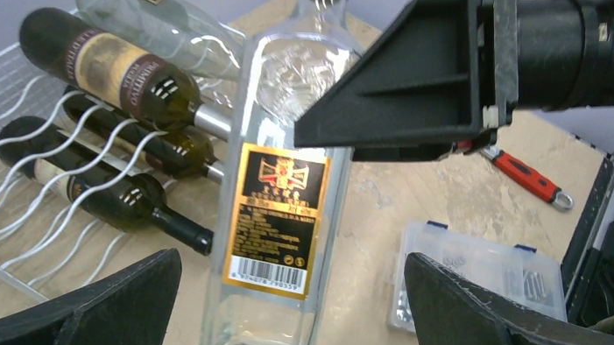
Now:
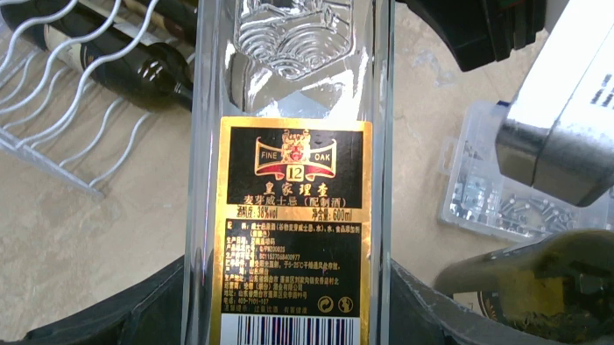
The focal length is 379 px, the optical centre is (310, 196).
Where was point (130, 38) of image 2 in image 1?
[117, 171]
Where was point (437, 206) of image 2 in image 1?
[386, 312]
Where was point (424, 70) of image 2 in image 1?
[366, 195]
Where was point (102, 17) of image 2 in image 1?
[94, 153]
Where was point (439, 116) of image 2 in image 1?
[381, 233]
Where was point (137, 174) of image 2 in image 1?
hidden
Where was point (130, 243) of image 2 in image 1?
out of view
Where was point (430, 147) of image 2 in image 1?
[376, 260]
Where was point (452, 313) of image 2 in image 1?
on the gripper
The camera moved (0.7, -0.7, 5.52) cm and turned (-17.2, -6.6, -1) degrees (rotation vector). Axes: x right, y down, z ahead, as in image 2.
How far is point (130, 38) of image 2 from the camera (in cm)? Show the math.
In image 1: (117, 171)
Lens distortion: small
Without the rotation = (117, 171) rotated by (17.2, 6.6, 1) degrees = (160, 52)
Parallax in x = 160 − 130 = 30 px
Pixels from centre = 160 − 310 = -150 px
Depth = (focal length × move right − pixels from centre × move ahead) / parallax = (379 × 0.7 − (-150) × 5.52) / 30 = (265.3 − (-828)) / 30 = 1093.3 / 30 = 36.4 cm
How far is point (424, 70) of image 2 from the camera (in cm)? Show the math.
In image 1: (366, 195)
Lens distortion: small
Without the rotation = (366, 195) rotated by (17.2, 6.6, 1) degrees = (417, 77)
Parallax in x = 417 − 424 = -7 px, too small to triangulate
Estimated depth ≈ 45.8 cm
